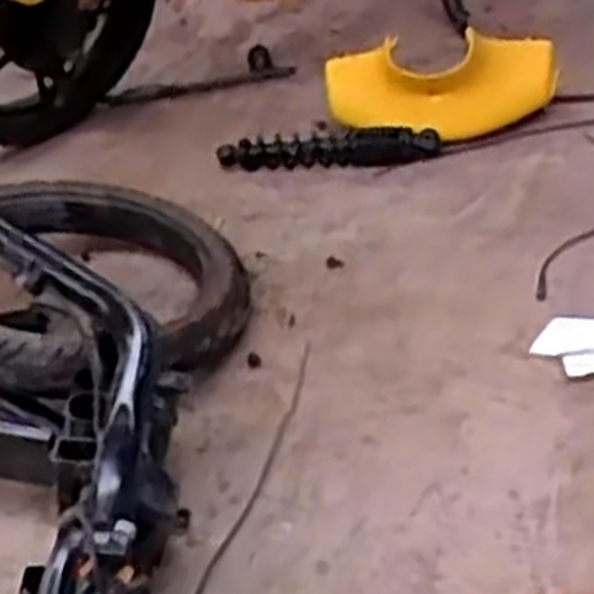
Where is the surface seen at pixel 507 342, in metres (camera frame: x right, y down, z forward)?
(0.212, 0.046, 1.140)

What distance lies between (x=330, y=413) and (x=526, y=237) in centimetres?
33.2

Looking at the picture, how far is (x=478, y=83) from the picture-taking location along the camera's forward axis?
1452 millimetres

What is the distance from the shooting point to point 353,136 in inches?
58.11

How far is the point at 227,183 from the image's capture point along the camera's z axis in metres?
1.51

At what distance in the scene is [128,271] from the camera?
1.37m

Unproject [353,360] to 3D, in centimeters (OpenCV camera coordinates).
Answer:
(5.7, 6.3, 114.2)

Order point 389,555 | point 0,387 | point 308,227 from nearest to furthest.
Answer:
1. point 389,555
2. point 0,387
3. point 308,227

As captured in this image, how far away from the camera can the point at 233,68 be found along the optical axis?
5.952ft

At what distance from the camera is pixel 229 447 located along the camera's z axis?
1.08 meters

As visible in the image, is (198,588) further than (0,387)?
No

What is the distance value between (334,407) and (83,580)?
0.40m

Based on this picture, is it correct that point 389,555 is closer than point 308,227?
Yes

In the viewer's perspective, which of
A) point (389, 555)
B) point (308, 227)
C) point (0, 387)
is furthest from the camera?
point (308, 227)

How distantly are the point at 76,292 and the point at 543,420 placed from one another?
434 millimetres

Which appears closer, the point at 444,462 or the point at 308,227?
the point at 444,462

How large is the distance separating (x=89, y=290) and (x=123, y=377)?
0.294 ft

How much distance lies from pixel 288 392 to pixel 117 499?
360 mm

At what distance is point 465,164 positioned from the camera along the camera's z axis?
1.43 meters

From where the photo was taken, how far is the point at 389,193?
141.7cm

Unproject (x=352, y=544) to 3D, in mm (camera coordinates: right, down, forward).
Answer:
(48, 217, 992)

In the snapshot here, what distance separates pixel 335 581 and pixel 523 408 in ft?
0.87

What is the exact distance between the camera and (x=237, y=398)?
3.804ft
